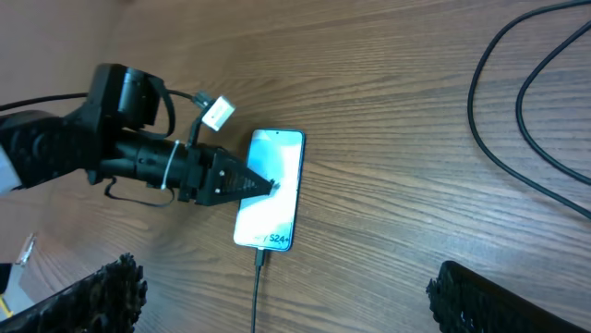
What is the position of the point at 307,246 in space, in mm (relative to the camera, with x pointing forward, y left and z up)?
(366, -17, -99)

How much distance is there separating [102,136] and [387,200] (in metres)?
0.319

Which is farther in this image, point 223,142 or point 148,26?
point 148,26

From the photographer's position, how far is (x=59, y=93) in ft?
2.569

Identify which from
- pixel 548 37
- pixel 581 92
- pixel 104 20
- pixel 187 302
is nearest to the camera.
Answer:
pixel 581 92

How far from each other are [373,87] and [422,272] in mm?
221

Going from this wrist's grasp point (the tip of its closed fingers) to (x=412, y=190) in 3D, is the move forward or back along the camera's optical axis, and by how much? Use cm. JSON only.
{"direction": "forward", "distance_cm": 22.5}

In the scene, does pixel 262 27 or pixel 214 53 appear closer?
pixel 262 27

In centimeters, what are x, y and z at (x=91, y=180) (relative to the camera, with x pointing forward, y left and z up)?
(33.6, 22.7, -1.8)

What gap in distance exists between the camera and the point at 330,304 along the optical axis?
332 mm

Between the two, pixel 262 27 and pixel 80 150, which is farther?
pixel 262 27

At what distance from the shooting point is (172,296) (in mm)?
462

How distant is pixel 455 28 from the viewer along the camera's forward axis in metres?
0.341

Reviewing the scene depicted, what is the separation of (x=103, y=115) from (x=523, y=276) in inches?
16.91

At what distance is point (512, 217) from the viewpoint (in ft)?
0.880

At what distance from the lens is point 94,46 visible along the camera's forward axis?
0.838 metres

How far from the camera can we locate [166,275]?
0.480 metres

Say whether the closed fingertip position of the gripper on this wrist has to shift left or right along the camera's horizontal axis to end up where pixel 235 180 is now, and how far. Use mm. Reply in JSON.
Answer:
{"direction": "left", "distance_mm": 69}

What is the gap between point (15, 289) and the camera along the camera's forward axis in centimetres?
74.8

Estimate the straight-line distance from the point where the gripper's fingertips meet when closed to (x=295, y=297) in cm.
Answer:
28.9

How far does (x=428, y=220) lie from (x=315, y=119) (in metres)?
0.190

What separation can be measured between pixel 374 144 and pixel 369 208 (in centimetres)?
7.5

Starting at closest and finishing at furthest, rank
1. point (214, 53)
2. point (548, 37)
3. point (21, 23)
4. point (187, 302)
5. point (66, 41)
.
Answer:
1. point (548, 37)
2. point (187, 302)
3. point (214, 53)
4. point (21, 23)
5. point (66, 41)

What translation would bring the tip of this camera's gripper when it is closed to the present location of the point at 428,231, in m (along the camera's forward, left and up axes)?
(0.206, -0.137, -0.032)

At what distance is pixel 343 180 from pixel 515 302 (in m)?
0.298

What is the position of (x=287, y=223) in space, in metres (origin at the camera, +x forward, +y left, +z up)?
(0.378, 0.006, -0.073)

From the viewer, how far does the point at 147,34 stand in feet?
2.434
